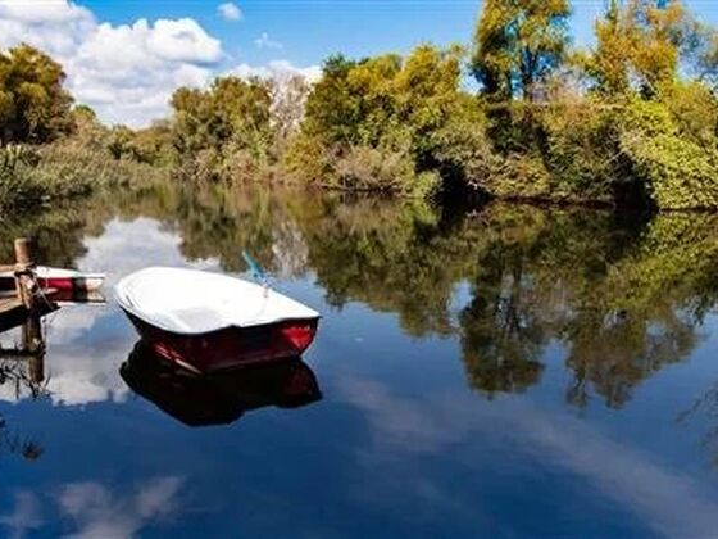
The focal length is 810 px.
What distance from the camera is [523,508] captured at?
21.0ft

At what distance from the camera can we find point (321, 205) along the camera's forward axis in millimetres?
37776

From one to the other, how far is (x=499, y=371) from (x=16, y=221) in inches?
870

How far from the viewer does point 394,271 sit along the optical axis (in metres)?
18.3

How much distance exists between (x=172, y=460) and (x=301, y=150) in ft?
162

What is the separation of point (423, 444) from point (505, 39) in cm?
3546

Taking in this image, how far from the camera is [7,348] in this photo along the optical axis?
1152 centimetres

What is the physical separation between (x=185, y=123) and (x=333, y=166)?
94.4ft

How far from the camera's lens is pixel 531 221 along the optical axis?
29.6 m

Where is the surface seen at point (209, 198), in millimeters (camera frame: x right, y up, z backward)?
(-8552, 4076, -46300)

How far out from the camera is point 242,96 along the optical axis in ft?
235

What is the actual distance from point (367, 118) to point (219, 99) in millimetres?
29387

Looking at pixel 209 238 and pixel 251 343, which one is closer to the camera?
pixel 251 343

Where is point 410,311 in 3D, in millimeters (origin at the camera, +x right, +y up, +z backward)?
(906, -726, -14052)

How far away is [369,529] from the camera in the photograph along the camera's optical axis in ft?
19.8

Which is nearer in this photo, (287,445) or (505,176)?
(287,445)

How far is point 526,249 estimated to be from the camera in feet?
70.9

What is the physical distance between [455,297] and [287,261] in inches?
244

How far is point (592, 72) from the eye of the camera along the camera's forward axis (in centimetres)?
3631

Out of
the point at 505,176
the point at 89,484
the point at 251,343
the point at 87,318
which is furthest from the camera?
the point at 505,176

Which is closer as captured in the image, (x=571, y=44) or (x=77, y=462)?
(x=77, y=462)

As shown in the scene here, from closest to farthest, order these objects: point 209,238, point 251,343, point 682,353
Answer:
1. point 251,343
2. point 682,353
3. point 209,238

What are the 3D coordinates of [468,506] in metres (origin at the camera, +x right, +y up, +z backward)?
(0.88, -1.89, -6.45)
